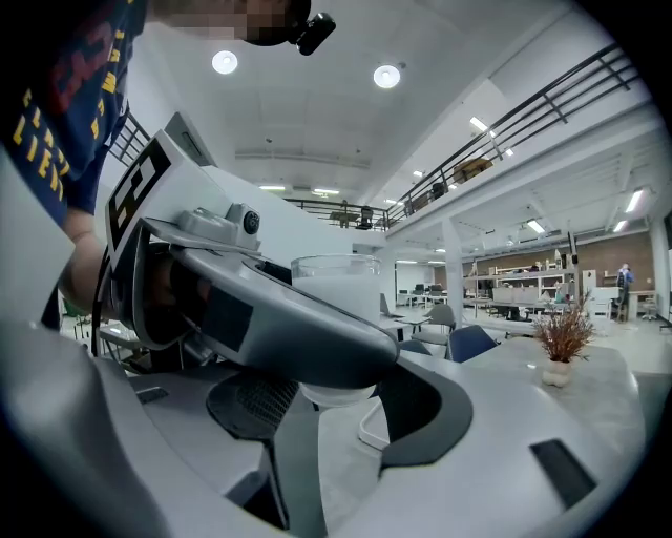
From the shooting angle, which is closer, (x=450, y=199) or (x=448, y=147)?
(x=450, y=199)

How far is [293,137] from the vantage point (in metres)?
4.500

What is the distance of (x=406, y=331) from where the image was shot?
2.643m

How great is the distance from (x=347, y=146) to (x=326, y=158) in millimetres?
996

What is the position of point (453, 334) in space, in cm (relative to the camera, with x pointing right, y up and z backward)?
(60.0, -32.6, -67.2)

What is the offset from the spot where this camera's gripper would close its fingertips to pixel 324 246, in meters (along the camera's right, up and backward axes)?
(-0.208, 0.543, -3.030)

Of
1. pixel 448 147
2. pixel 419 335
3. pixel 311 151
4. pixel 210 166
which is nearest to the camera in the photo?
pixel 419 335

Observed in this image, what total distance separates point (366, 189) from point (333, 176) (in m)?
1.664

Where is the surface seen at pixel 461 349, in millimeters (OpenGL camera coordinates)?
(620, -387, -614)

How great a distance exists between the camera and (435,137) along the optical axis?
339.1 centimetres

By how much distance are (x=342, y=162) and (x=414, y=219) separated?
4240 millimetres

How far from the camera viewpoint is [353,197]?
7963mm

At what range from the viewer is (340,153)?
17.744 feet

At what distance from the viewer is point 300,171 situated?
6.178m

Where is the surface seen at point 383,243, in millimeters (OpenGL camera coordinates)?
(1598, 922, -5116)

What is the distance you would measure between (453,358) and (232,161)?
7715 millimetres

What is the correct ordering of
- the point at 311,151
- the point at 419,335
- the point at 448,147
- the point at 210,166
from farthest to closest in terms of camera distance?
the point at 311,151 > the point at 448,147 > the point at 210,166 > the point at 419,335

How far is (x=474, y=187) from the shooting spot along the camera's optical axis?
200.0 cm

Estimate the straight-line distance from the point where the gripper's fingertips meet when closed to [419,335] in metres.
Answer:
2.051

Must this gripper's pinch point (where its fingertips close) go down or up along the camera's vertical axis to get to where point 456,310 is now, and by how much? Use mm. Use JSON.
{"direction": "down", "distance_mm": 695}

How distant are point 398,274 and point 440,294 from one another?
7.213 ft

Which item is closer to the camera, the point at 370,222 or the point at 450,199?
the point at 450,199

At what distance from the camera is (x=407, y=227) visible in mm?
4025

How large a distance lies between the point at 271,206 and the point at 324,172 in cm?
475.3

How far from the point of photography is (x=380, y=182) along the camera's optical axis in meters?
5.617

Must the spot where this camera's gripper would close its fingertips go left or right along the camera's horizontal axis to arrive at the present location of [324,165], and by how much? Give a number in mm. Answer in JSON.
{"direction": "left", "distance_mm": 441}

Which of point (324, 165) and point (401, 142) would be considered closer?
point (401, 142)
